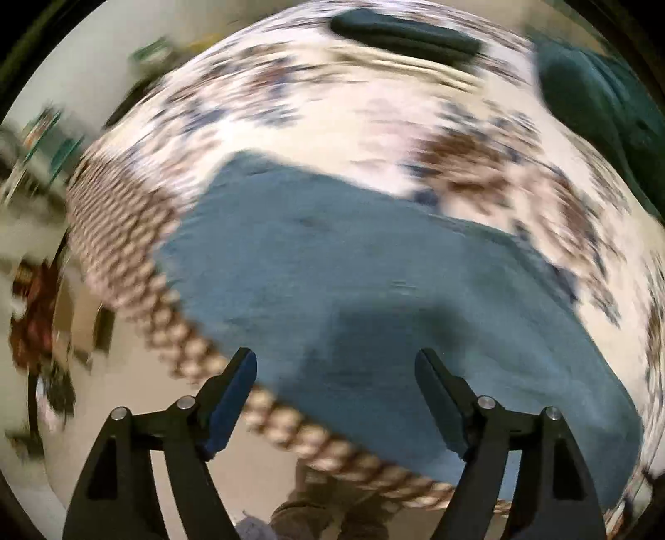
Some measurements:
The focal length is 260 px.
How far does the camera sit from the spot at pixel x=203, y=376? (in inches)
Roughly 8.5in.
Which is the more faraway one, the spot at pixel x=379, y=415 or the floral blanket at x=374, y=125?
That's the floral blanket at x=374, y=125.
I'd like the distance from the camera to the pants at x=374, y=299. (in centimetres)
I'd estimate 21.9cm.
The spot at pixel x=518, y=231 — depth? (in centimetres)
Somewhere near 25.5cm.
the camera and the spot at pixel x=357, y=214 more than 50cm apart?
No.
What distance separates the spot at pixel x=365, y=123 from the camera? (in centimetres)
Roughly 30.5cm from the viewpoint.
